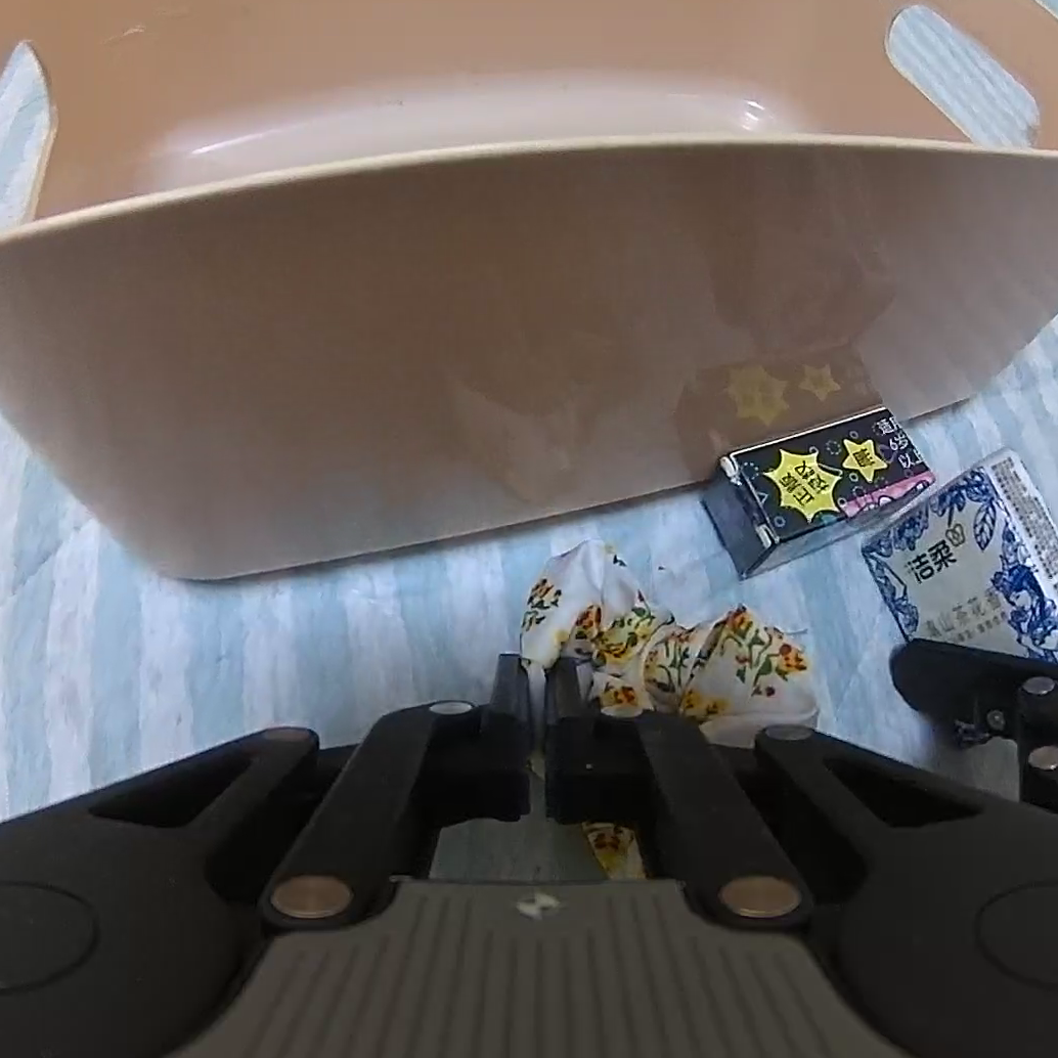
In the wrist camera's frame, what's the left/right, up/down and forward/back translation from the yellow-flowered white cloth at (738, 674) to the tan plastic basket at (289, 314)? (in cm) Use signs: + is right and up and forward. [-6.6, 5.4, -4.9]
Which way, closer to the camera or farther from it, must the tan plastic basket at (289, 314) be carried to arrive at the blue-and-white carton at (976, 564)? farther
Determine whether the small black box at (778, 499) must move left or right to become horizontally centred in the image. left
